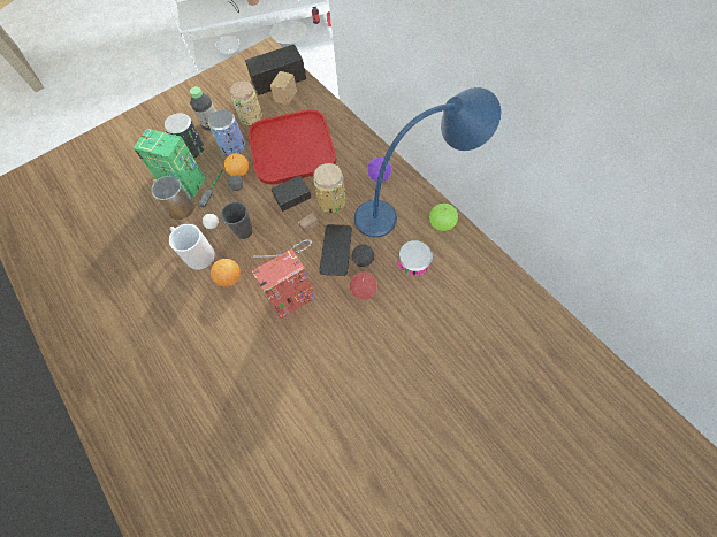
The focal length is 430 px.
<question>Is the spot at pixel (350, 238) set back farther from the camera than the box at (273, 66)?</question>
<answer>no</answer>
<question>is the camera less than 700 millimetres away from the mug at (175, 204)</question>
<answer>no</answer>
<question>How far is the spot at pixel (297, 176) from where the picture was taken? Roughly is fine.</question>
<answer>It's roughly 1187 millimetres from the lens.</answer>
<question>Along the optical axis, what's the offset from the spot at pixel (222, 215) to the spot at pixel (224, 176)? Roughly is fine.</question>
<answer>It's 160 millimetres deeper.</answer>
